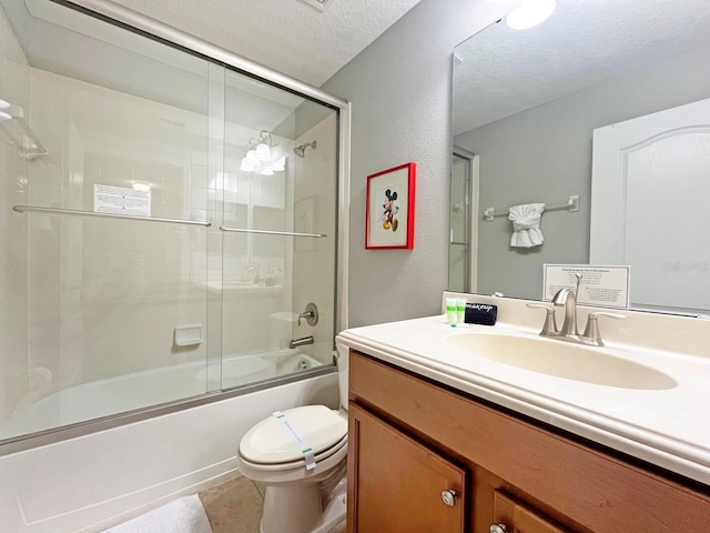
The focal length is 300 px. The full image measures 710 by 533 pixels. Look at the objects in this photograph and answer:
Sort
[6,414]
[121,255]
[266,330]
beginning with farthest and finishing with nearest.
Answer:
[266,330] → [121,255] → [6,414]

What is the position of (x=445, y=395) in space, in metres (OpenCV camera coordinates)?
(0.19, 0.27, 0.62)

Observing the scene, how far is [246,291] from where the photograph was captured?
6.94 ft

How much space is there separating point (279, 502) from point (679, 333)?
1.35 m

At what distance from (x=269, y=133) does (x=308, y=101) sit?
39cm

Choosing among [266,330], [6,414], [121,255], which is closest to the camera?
[6,414]

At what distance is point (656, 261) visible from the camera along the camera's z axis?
790 millimetres

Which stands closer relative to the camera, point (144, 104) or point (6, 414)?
point (6, 414)

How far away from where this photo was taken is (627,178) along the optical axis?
0.84 meters

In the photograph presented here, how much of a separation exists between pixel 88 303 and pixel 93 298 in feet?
0.12

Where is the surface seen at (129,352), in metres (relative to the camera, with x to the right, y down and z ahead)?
(-1.37, 0.52, 1.80)

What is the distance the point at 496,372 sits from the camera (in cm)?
58

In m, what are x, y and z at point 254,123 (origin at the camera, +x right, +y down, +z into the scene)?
(-0.68, -0.96, 2.02)

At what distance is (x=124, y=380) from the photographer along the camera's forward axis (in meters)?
1.75

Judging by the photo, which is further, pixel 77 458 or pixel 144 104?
pixel 144 104

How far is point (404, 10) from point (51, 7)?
5.26 ft

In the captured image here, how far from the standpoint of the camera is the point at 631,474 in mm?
387

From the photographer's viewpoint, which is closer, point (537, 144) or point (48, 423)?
point (537, 144)

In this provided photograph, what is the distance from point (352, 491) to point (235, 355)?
133cm

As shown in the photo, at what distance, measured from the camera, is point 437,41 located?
1297 mm

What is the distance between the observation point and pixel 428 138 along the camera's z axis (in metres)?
1.33

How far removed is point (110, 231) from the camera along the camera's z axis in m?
1.74

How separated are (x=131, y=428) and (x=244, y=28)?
195 centimetres
